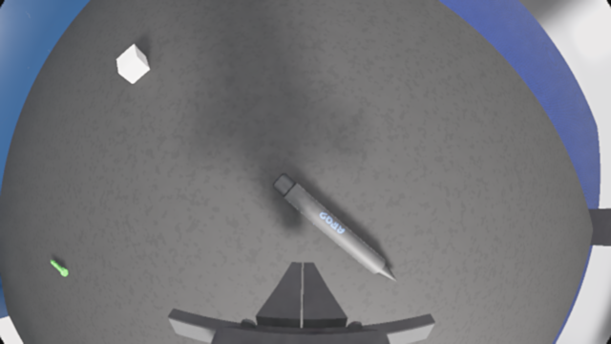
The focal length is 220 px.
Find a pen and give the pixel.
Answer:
[331,225]

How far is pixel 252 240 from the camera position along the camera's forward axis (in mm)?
122

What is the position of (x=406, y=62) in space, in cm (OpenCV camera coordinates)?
(7.9, -8.6, 14.2)

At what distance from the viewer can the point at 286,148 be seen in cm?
13.0

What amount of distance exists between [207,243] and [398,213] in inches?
4.81

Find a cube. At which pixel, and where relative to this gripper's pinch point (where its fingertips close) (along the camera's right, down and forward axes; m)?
[133, 64], offset (-0.136, -0.136, 0.013)

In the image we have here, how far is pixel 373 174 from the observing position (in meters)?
0.13

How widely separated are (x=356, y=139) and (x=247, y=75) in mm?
86

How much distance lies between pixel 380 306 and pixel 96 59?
0.36 meters

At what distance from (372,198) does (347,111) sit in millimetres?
58

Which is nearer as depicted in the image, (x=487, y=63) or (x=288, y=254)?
(x=288, y=254)

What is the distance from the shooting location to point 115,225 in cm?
11.8

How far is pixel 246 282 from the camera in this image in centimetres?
11.9

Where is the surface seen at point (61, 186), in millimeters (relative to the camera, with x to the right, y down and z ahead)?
(-252, 15, 118)

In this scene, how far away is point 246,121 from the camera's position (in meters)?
0.13

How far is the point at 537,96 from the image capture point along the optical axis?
1102 millimetres

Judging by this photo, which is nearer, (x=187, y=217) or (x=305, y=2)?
(x=187, y=217)

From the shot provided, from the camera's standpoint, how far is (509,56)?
1.13 m
